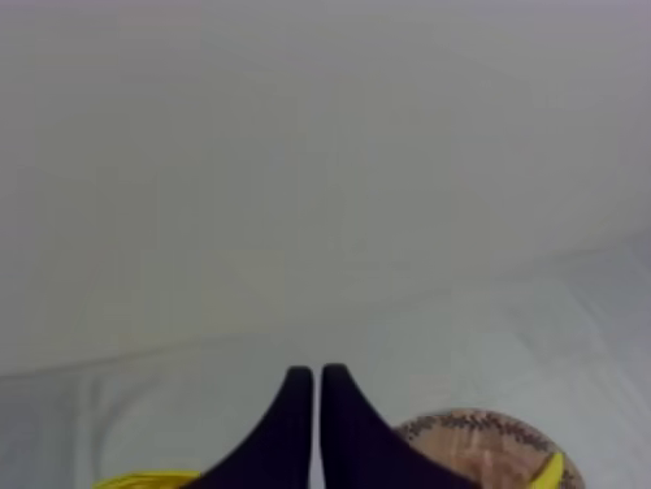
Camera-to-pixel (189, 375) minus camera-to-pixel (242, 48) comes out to 7.6 inches.
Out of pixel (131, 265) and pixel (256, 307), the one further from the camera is pixel (256, 307).
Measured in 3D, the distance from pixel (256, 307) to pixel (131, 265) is 7.4 inches.
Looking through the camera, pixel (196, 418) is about 24.9 inches away.
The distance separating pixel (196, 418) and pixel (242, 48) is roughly 18.4 inches.
